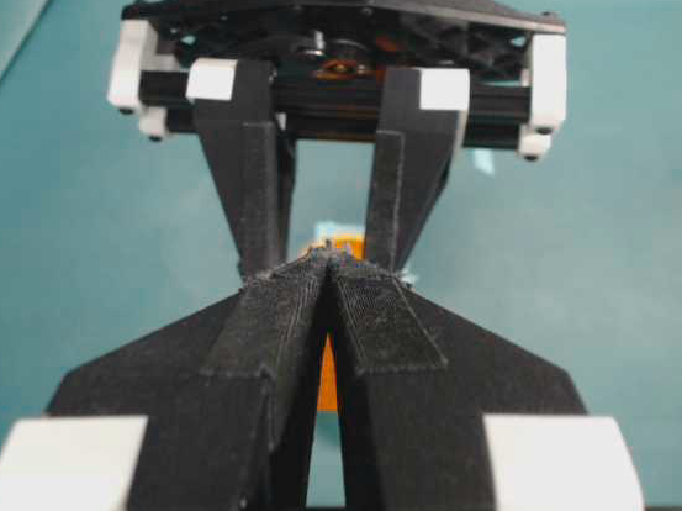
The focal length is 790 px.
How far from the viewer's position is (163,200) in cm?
53.3

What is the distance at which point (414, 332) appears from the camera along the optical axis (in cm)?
7.5

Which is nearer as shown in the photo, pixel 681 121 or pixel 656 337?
pixel 656 337

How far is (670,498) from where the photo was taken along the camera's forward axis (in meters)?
0.364

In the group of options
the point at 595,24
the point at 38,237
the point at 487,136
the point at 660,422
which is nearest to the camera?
the point at 487,136

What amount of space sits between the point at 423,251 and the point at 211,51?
280mm

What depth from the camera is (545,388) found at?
6.4cm

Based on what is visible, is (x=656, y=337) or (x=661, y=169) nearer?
(x=656, y=337)

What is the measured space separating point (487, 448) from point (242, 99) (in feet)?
0.557

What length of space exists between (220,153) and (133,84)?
37 millimetres

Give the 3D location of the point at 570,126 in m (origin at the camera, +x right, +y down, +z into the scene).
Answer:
(0.175, -0.099, 0.603)

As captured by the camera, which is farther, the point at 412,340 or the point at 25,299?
the point at 25,299

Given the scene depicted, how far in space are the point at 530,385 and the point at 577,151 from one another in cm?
54.4

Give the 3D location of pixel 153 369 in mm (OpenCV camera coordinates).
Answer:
(-16, 10, 66)

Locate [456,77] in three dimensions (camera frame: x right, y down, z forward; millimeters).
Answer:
(31, -47, 207)

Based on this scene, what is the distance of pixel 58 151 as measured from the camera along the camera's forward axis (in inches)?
22.80

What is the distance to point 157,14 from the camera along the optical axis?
227 mm

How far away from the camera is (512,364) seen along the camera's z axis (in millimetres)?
68

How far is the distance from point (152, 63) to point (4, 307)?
0.280 m

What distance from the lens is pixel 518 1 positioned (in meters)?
0.773

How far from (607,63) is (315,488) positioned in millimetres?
476

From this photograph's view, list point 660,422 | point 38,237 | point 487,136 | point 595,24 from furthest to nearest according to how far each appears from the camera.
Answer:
1. point 595,24
2. point 38,237
3. point 660,422
4. point 487,136

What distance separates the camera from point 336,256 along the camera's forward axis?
0.381ft
